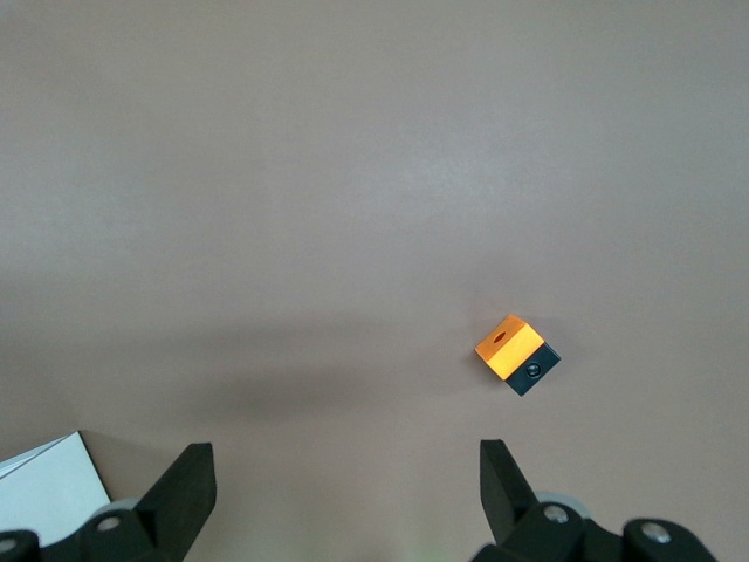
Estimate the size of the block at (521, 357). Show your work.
Actual size ≈ 8.7 cm
Opposite edges: (494, 330), (541, 377)
Size in pixels = √((541 − 494)² + (377 − 330)²) = 66 px
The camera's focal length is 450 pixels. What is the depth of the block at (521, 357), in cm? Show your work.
Depth = focal length × actual size / size in pixels = 450 × 8.7 / 66 = 59.3 cm
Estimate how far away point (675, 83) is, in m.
0.60
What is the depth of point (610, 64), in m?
0.60
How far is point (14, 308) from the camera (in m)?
0.64
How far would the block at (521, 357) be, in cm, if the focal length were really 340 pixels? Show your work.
Depth = focal length × actual size / size in pixels = 340 × 8.7 / 66 = 44.8 cm
